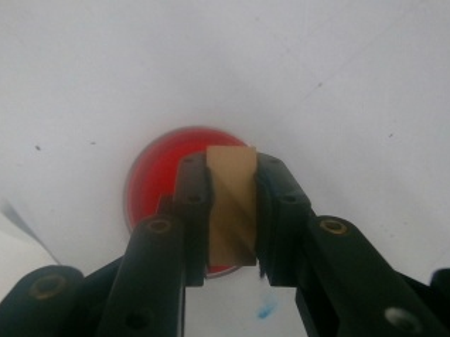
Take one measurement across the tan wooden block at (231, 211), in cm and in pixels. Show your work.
Real span ≈ 3.6 cm
Edge pixels: (231, 146), (231, 265)
Span in pixels = 265 − 146 = 119 px
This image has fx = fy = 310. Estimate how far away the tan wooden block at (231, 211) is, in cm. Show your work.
Depth = focal length × real span / span in pixels = 310 × 3.6 / 119 = 9.4 cm
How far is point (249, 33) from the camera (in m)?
0.200
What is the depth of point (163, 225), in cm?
7.4
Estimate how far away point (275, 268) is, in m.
0.080
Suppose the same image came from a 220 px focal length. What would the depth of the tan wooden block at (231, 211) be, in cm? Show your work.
Depth = focal length × real span / span in pixels = 220 × 3.6 / 119 = 6.7 cm
